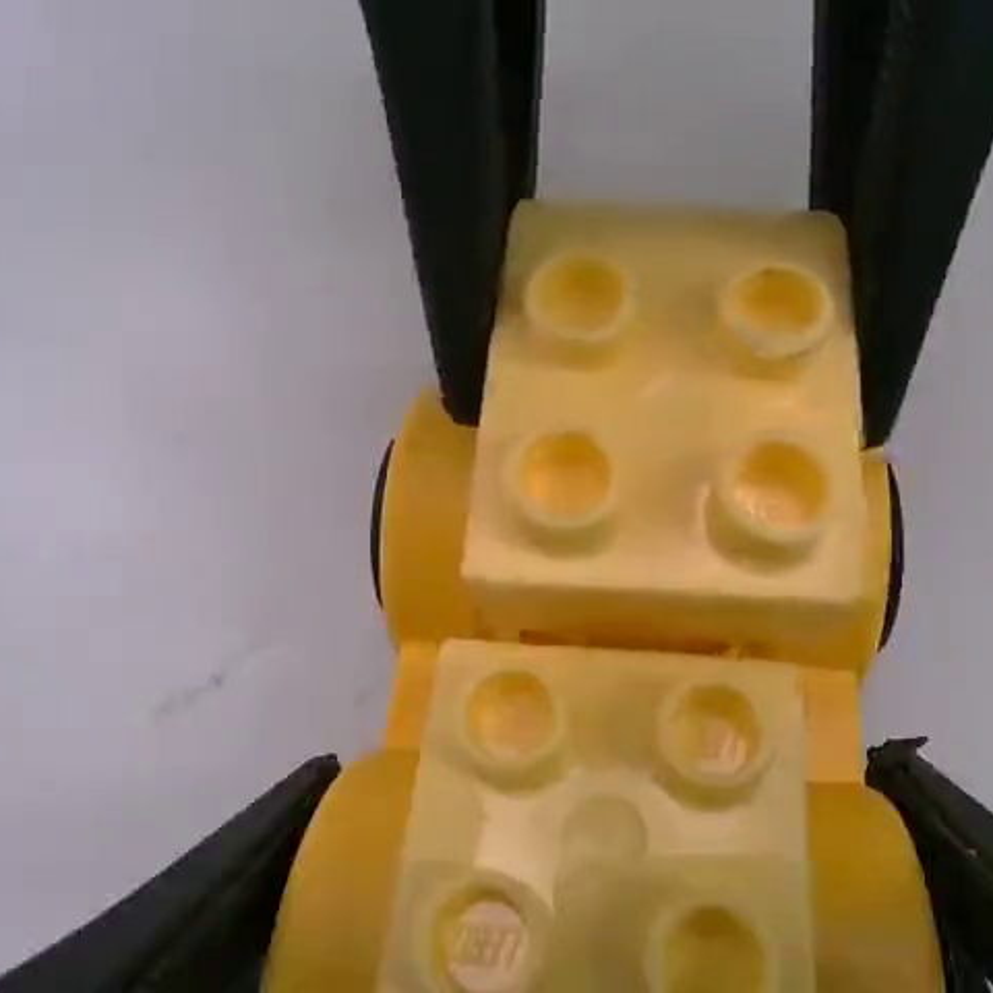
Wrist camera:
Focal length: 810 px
Quick one: in the hand's frame, is the block at pixel column 665, row 487 up or down from the tool line, and how far?
Up: 4.4 cm
For the block at pixel column 665, row 487, what's the left/right correction for the gripper?
Right: 0.5 cm
